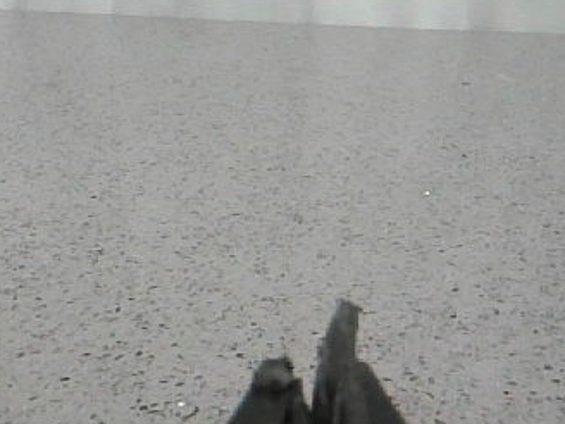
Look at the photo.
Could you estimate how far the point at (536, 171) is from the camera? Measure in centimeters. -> 43.7 cm
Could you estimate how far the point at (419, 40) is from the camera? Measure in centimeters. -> 72.2 cm
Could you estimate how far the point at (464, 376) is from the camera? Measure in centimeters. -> 26.6 cm
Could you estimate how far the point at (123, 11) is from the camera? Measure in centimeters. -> 78.2 cm
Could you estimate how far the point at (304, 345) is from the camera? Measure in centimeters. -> 28.3 cm
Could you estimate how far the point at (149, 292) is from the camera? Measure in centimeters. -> 31.5 cm
